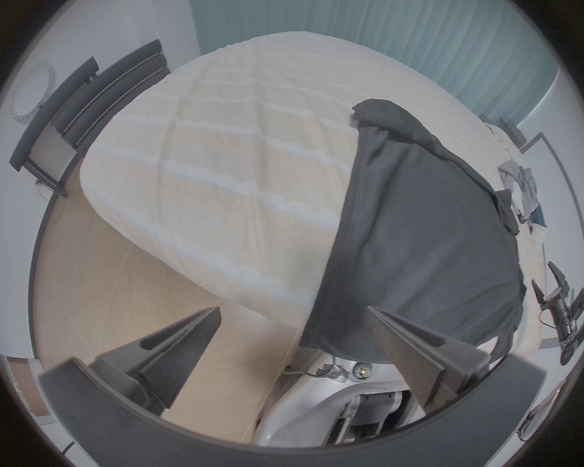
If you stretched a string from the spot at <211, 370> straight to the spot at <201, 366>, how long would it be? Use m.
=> The distance is about 0.042 metres.
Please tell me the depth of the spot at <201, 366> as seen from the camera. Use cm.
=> 42.9 centimetres.
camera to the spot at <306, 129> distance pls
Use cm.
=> 18.8 centimetres.
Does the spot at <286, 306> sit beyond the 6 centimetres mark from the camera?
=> Yes.
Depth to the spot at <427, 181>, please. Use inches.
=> I'd estimate 7.0 inches.
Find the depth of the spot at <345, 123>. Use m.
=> 0.202 metres or so.
